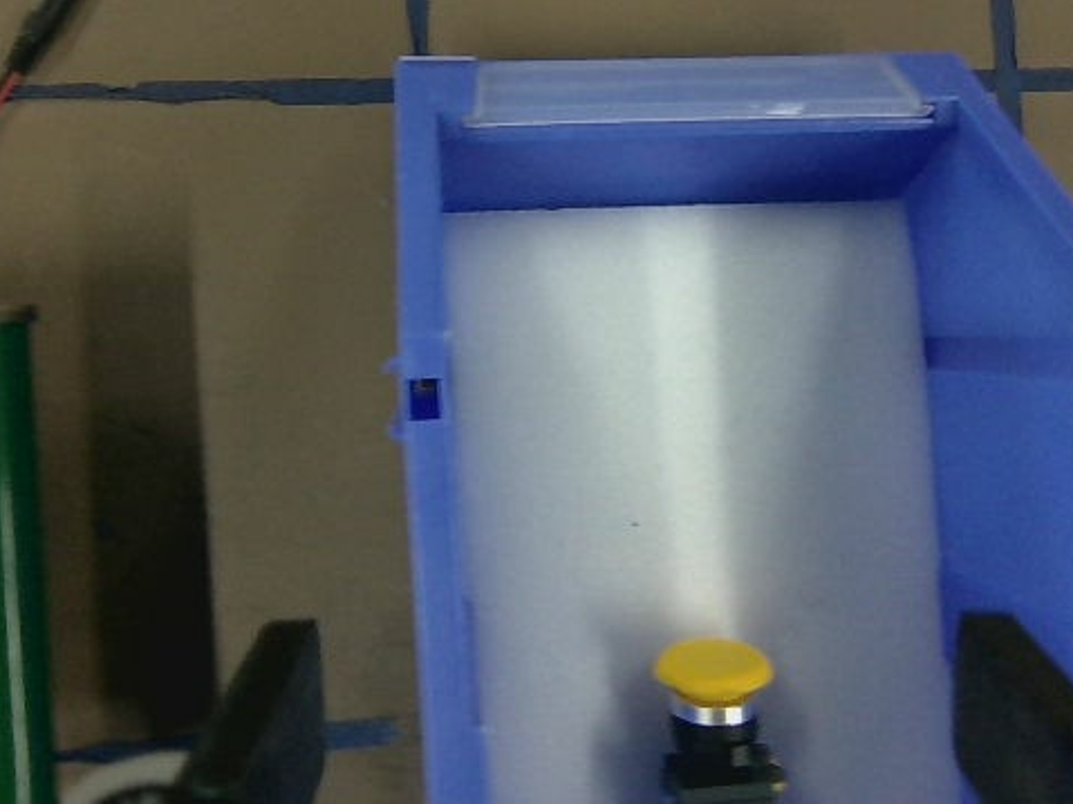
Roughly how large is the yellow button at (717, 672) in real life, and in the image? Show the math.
Real span ≈ 3.8 cm
Opposite edges: (655, 672), (771, 672)
Apparent span = 771 - 655 = 116 px
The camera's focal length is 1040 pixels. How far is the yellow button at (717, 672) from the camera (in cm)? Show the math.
Distance from the camera = focal length × real span / apparent span = 1040 × 3.8 / 116 = 34.1 cm
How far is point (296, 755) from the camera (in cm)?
13.2
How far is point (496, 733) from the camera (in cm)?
35.9
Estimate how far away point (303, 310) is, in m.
0.39
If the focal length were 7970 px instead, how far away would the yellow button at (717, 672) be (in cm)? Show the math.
Distance from the camera = focal length × real span / apparent span = 7970 × 3.8 / 116 = 261.1 cm
